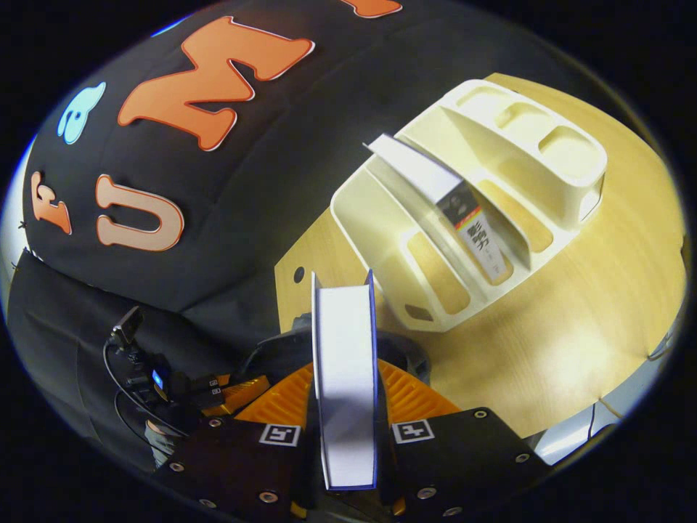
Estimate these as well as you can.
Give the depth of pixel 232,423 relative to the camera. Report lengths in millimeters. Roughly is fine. 57
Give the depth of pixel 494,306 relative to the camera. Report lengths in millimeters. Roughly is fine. 290
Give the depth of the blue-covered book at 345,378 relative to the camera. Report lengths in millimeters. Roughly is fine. 102
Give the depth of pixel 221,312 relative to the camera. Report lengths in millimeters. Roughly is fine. 873
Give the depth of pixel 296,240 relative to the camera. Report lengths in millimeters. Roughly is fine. 770
